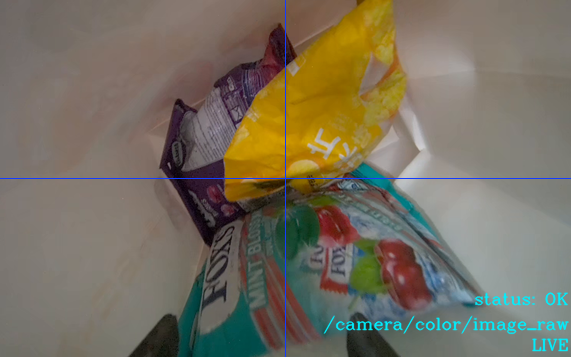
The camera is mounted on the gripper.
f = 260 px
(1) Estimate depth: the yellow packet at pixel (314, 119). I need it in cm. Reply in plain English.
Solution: Measured from the camera, the yellow packet at pixel (314, 119) is 14.7 centimetres away.
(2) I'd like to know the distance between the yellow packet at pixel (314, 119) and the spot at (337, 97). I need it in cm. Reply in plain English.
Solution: Measured in 3D, the distance from the yellow packet at pixel (314, 119) to the spot at (337, 97) is 1.6 centimetres.
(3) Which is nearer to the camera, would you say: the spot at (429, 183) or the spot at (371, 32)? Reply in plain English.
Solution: In this photo, of the spot at (429, 183) and the spot at (371, 32), the one closer to the camera is the spot at (371, 32).
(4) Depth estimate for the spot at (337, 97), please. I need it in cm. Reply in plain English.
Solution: As far as I can tell, the spot at (337, 97) is 14.5 centimetres from the camera.
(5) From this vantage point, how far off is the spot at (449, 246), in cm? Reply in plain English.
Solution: The distance between the lens and the spot at (449, 246) is 19.2 centimetres.
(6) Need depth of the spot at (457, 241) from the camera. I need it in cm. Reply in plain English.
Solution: Measured from the camera, the spot at (457, 241) is 19.3 centimetres away.
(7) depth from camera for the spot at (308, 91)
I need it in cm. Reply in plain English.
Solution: From the lens, the spot at (308, 91) is about 14.1 centimetres away.
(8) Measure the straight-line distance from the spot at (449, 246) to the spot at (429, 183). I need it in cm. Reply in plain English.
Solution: The real-world distance between the spot at (449, 246) and the spot at (429, 183) is approximately 4.8 centimetres.
